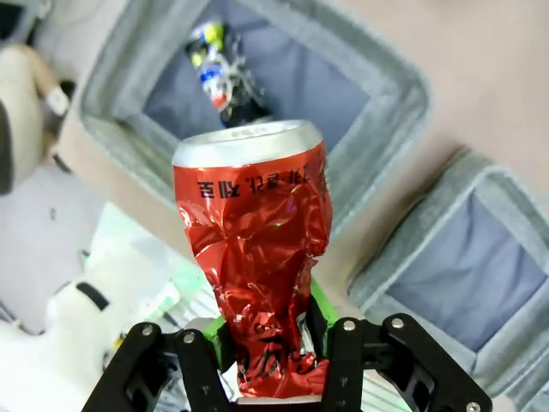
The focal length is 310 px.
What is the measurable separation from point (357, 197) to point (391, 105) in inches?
4.36

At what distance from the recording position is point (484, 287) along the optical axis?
1.085 feet

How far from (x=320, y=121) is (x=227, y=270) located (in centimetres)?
23.6

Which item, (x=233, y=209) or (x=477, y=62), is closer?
(x=233, y=209)

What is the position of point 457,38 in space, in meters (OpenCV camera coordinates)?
(0.200, -0.191, 0.260)

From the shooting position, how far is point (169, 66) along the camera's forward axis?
1.035ft

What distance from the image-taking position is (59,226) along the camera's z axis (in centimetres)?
159.2

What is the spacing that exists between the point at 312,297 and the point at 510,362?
40.4 cm

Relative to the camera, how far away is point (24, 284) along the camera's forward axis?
1838mm

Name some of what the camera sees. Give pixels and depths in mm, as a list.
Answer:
- red can (257, 248): 112 mm

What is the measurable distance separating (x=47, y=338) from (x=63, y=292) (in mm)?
77

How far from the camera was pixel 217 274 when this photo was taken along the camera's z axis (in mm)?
116

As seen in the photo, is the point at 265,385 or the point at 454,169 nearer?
the point at 265,385

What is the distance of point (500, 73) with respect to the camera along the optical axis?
10.24 inches

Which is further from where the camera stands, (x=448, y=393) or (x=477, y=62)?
(x=477, y=62)

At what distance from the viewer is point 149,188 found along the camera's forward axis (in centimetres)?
27.4

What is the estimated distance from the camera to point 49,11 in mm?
1099

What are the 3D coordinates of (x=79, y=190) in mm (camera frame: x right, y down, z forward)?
(-1062, -127, 1493)
